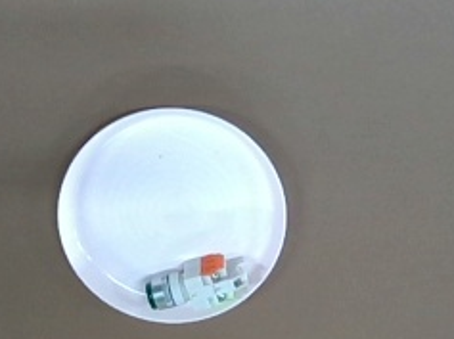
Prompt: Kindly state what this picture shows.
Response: The picture shows a small white, orange and green component lying on a round white plate, which is set on a plain brownish-grey surface.

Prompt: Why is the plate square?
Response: The plate is round, not square.

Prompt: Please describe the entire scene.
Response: A round white plate rests on a plain brownish-grey surface. Near the lower edge of the plate lies a small component with a white body, an orange part and a dark green end. The rest of the surface is empty.

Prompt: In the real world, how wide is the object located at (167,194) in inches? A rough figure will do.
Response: 7 in

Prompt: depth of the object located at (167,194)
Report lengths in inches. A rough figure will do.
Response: 24 in

